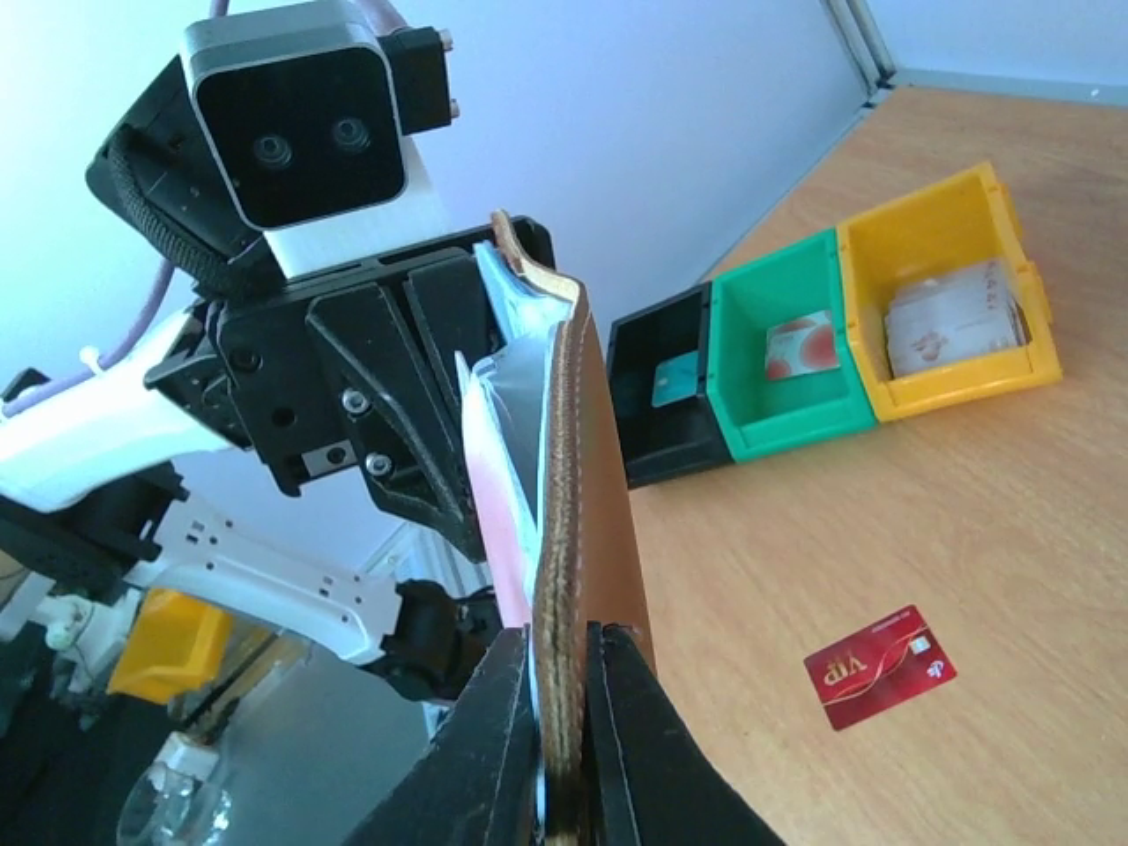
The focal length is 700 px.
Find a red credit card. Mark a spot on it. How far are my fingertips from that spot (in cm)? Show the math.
Where the fingertips would meet: at (563, 663), depth ~ 9.5 cm
Red credit card: at (887, 661), depth ~ 45.2 cm
Ahead = object depth - fingertip depth = 45.2 - 9.5 = 35.7 cm
Right of the fingertips ~ 21.5 cm
Down from the fingertips ~ 12.7 cm
Total distance = sqrt(ahead**2 + right**2 + down**2) = sqrt(35.7**2 + 21.5**2 + 12.7**2) = 43.6 cm
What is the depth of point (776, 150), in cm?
85.1
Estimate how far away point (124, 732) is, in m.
3.02
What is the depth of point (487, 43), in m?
0.68
